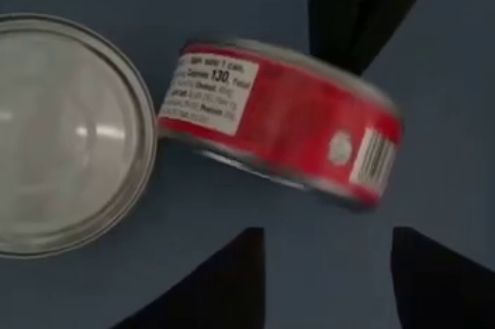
vertical aim offset for the red-sided can at x=286, y=117, gripper frame (mm): 28 up
vertical aim offset for the barcode label at x=373, y=163, gripper frame (mm): 14 up
vertical aim offset for the plain silver-topped can at x=23, y=121, gripper frame (mm): 15 up
